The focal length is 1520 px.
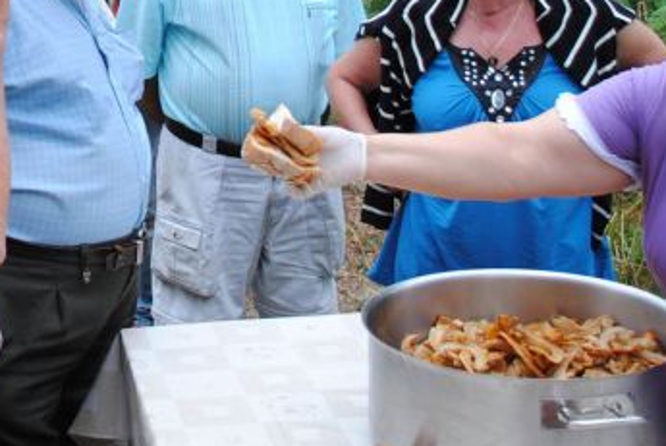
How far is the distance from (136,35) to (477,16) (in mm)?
971

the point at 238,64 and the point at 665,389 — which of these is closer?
the point at 665,389

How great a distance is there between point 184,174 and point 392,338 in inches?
64.4

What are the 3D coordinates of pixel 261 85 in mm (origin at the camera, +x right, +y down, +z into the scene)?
(-189, -364, 4022)

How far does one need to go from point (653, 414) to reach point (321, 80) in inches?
81.7

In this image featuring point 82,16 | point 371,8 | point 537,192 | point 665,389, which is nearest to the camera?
point 665,389

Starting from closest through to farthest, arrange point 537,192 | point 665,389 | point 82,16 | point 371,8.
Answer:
point 665,389
point 537,192
point 82,16
point 371,8

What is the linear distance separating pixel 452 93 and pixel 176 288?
3.42 ft

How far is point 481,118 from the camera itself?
11.6ft

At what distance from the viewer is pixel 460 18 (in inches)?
145

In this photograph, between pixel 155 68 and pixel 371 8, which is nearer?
pixel 155 68

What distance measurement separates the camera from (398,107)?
147 inches

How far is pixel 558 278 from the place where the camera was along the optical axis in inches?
107

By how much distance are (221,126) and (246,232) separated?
306mm

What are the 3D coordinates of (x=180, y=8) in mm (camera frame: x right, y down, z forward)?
(-405, -569, 4027)

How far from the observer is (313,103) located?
4.18 m

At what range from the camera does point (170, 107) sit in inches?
163

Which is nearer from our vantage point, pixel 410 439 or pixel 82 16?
pixel 410 439

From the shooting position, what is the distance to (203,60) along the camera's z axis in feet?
13.2

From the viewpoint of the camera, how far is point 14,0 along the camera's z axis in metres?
3.16

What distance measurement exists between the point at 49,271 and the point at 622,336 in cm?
128

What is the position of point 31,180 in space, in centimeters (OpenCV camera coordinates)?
(-62, -9, 313)

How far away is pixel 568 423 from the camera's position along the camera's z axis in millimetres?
2222
